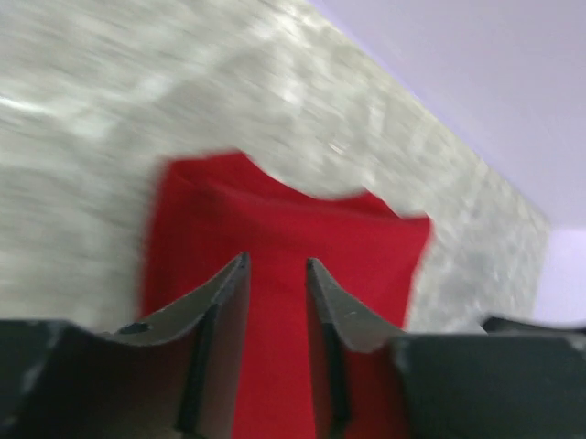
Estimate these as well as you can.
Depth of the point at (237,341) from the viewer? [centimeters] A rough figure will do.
11 cm
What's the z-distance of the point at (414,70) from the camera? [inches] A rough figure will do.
13 in
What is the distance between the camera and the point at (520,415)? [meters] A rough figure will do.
0.03 m
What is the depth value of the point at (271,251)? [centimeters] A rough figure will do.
26 cm
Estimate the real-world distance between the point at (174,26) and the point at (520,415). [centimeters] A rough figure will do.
24 cm
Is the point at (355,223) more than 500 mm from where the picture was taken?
no
